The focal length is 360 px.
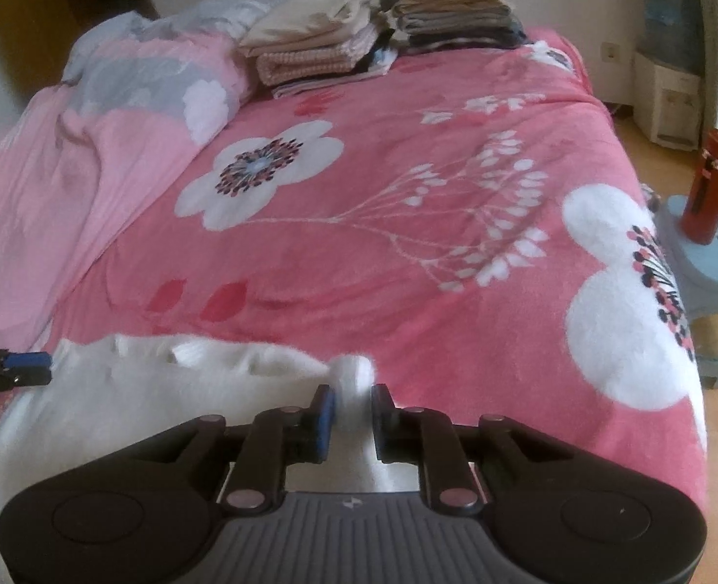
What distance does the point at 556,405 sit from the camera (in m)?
0.157

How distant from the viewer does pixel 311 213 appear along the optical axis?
1.123 feet

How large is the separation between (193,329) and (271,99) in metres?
0.594

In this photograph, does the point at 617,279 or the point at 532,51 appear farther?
the point at 532,51

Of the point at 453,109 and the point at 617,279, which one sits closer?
the point at 617,279

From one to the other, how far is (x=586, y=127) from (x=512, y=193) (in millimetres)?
174

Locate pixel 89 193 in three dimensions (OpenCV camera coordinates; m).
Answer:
(-0.408, -0.154, 0.428)

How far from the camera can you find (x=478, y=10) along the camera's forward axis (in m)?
0.518

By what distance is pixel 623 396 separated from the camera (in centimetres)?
14.6

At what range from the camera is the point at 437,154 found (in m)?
0.338

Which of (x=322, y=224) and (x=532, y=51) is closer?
(x=322, y=224)

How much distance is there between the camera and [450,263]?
0.797 feet

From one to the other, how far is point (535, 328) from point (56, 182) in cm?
66.4

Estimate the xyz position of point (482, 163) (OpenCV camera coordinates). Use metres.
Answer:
(0.113, -0.117, 0.305)

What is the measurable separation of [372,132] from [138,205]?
36.8 centimetres

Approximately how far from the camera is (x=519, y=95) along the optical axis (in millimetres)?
378

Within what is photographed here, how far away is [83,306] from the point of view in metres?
0.378

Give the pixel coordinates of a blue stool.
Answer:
(717,275)

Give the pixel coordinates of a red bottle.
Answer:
(709, 187)
